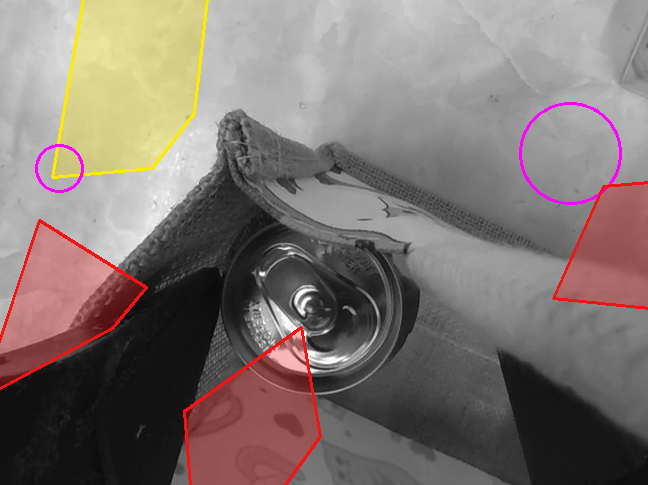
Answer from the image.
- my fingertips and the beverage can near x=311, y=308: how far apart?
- 2.1 centimeters
